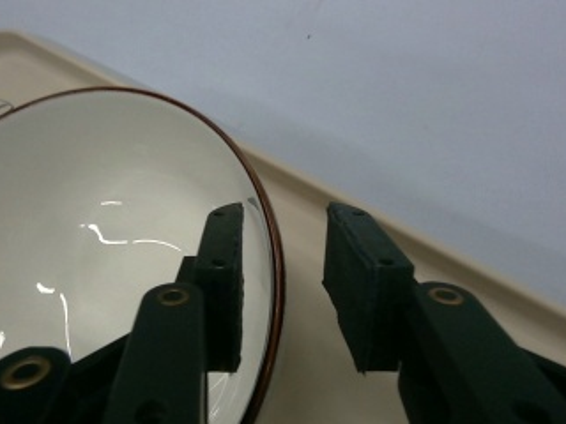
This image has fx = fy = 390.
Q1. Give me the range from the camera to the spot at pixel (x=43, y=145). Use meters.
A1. 0.095

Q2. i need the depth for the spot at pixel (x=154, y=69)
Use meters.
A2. 0.191

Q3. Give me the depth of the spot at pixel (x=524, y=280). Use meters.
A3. 0.128

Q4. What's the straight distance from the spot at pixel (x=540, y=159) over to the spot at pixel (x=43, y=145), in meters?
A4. 0.162

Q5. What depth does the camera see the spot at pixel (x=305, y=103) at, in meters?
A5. 0.169

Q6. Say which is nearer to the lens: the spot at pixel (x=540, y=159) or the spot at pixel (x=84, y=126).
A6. spot at pixel (x=84, y=126)

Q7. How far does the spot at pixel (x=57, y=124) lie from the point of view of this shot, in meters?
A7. 0.094

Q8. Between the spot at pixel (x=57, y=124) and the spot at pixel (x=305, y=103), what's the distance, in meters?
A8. 0.104

